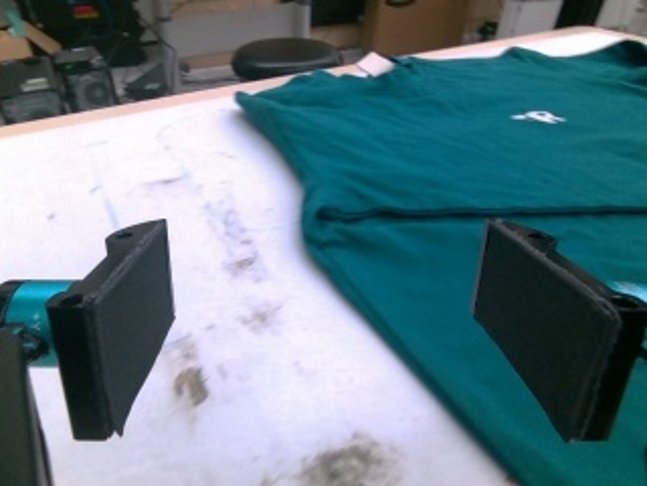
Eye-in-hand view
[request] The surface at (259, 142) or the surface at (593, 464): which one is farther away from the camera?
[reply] the surface at (259, 142)
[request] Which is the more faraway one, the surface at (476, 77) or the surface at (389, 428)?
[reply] the surface at (476, 77)
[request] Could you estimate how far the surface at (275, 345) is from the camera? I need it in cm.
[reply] 18.0 cm
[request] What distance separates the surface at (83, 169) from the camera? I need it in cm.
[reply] 28.5 cm
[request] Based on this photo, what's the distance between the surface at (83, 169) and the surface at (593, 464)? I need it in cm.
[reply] 31.0 cm
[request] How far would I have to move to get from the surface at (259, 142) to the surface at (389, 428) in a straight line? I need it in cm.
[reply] 22.9 cm
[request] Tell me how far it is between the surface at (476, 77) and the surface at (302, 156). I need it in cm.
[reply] 25.2 cm
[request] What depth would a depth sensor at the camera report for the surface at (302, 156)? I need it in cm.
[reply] 28.2 cm
